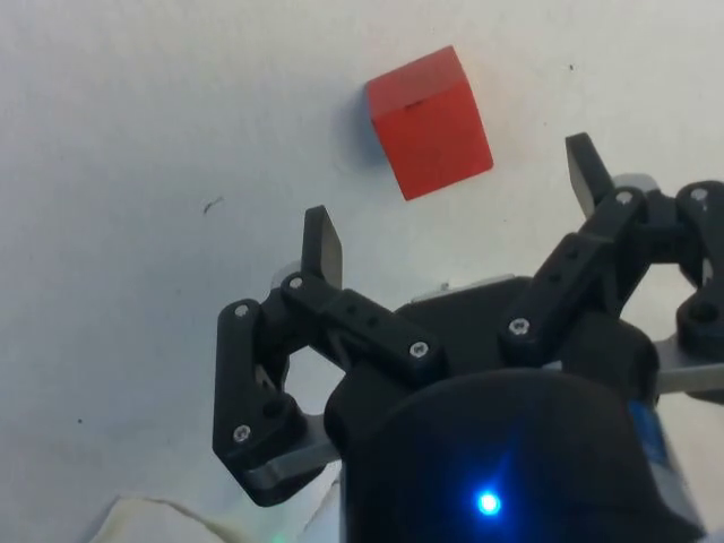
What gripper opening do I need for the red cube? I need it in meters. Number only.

0.049

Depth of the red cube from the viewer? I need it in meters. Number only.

0.330

